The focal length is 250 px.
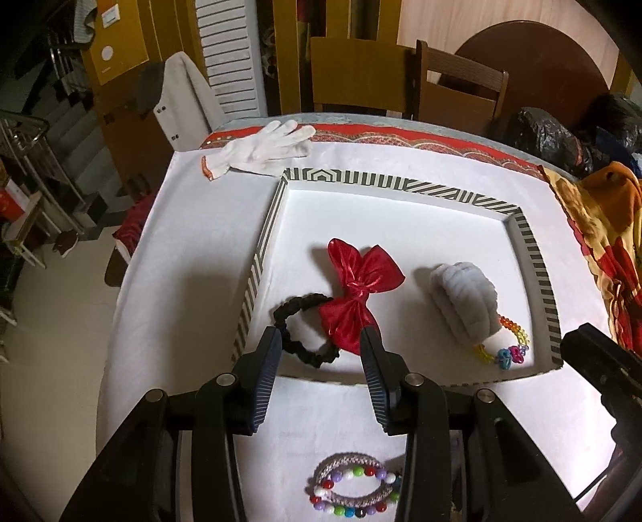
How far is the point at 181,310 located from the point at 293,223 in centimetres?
15.9

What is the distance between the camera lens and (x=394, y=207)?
11.50 inches

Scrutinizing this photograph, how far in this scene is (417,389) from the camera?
7.1 centimetres

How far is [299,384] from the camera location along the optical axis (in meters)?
0.194

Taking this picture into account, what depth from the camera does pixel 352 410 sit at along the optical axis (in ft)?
0.601

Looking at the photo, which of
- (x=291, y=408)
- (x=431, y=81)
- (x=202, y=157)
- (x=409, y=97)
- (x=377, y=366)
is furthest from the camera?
(x=409, y=97)

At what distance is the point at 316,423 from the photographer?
0.581ft

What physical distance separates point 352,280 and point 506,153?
535 millimetres

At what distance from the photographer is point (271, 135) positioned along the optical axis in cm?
36.9

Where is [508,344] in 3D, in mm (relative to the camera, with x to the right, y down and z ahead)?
(205, 82, 203)

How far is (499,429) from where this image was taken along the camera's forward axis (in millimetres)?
49

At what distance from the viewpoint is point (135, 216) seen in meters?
0.737

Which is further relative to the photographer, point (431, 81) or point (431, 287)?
point (431, 81)

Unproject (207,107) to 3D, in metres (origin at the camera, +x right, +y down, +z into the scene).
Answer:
(-0.386, -0.547, 0.635)

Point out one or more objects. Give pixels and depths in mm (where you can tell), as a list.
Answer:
- red bow (356, 297): 207 mm
- black scrunchie (299, 325): 218 mm
- rainbow bead bracelet (507, 345)
- beaded bracelet (353, 487)
- white glove (261, 150): 348 mm
- white cloth (180, 261): 256 mm

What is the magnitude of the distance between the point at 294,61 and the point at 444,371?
987mm

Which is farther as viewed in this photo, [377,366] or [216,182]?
[216,182]

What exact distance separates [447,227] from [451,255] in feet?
0.144
